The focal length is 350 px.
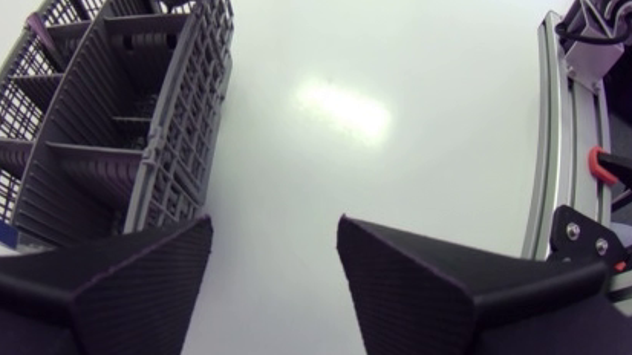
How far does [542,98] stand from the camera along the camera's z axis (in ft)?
1.037

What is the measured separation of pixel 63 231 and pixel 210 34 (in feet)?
0.549

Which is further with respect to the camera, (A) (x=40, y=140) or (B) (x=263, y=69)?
(B) (x=263, y=69)

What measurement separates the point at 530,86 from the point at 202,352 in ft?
1.330

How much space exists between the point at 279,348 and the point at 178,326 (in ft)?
0.546

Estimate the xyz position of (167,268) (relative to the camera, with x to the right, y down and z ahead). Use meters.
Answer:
(-0.033, 0.022, 0.072)

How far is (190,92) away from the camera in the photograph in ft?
0.631

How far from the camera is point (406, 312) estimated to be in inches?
2.63

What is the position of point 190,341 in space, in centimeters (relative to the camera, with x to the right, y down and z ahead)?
(-8.6, 12.1, 21.9)

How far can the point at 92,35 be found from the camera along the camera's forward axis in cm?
17.9

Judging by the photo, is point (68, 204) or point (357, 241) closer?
point (357, 241)

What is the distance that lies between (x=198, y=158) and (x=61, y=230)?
3.99 inches

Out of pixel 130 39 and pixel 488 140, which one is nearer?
pixel 130 39

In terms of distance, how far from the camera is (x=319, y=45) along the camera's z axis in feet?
1.073

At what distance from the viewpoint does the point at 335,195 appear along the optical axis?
27.0cm

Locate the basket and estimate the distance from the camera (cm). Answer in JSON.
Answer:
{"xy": [106, 89], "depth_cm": 20.7}

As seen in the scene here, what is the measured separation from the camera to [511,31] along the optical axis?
36.1cm

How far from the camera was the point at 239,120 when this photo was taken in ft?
0.952
